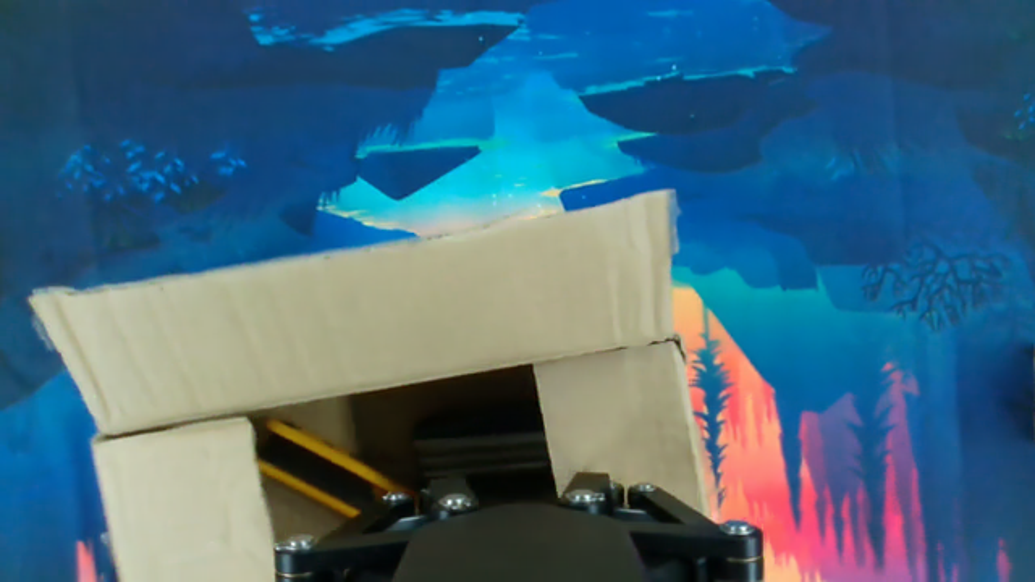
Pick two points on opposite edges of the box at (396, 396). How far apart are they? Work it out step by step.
True size ≈ 20.3 cm
Edges: (96, 443), (679, 352)
Size in the image = √((679 − 96)² + (443 − 352)²) = 590 px
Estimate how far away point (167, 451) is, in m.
0.253
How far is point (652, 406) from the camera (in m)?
0.233
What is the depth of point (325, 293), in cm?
21.1
